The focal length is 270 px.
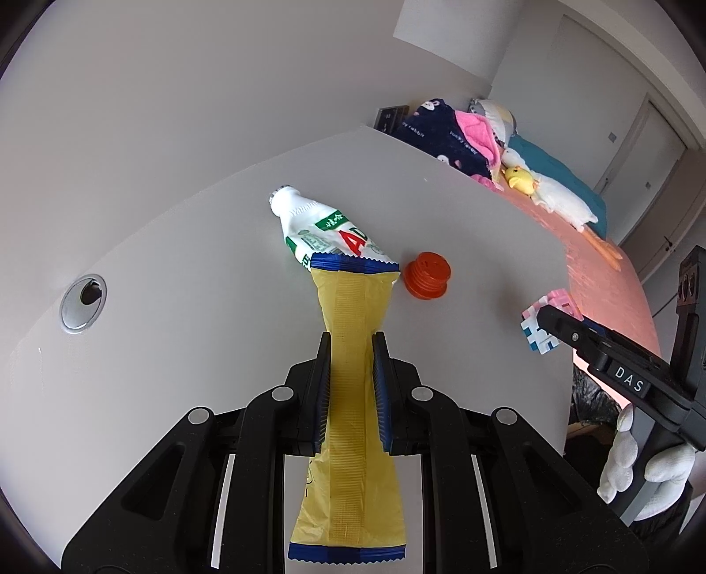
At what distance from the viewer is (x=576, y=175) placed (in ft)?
6.694

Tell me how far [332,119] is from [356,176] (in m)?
0.150

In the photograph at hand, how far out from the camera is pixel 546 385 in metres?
0.221

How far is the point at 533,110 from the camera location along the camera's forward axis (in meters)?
1.897

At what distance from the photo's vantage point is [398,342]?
0.713 feet

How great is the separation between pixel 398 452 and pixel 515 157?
1822mm

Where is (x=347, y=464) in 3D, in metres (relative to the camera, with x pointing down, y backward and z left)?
(0.071, -0.089, 0.003)

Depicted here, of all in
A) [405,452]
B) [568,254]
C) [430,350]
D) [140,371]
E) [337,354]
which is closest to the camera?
[405,452]

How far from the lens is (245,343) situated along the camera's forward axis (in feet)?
0.608

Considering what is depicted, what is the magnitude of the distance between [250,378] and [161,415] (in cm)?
7.4

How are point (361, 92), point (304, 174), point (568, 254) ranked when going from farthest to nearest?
point (568, 254), point (361, 92), point (304, 174)

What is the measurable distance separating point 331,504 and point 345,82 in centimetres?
51.3

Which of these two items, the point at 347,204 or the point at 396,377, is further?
the point at 347,204

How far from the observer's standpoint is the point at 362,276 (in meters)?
0.133

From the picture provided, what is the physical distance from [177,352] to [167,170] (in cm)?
18.5

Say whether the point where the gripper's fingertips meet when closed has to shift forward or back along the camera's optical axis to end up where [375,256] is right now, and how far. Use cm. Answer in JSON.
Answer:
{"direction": "forward", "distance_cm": 8.8}

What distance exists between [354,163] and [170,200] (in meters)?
0.266

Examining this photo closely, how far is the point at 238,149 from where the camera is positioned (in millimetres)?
290

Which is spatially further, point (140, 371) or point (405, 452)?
point (140, 371)

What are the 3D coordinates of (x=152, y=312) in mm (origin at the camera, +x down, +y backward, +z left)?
(25, -176, 164)

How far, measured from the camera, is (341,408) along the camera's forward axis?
0.325ft

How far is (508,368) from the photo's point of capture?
224 mm

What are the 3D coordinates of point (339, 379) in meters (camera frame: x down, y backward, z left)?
(0.039, -0.105, 0.006)

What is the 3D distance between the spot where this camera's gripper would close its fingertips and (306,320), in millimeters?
89

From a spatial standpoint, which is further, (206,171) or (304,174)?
(304,174)

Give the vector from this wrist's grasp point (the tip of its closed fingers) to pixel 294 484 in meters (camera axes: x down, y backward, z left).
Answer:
(0.092, -0.002, 0.037)

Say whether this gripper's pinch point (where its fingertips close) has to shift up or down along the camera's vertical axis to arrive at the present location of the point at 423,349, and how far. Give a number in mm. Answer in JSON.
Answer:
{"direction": "down", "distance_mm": 22}
